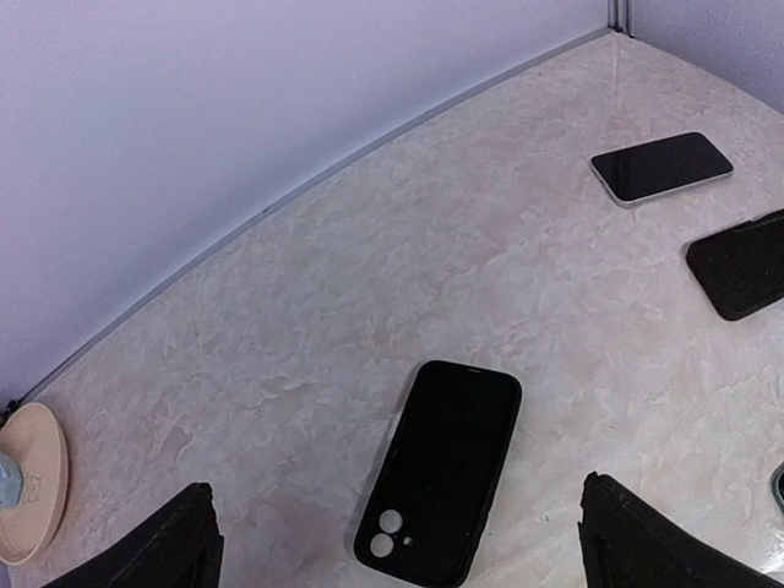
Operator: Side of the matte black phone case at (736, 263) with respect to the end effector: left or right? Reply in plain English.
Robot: To line up with the matte black phone case at (736, 263), the gripper must shift right.
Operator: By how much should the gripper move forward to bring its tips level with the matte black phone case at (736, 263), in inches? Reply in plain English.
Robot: The forward distance from the fingertips along the tool axis to the matte black phone case at (736, 263) is 7.8 inches.
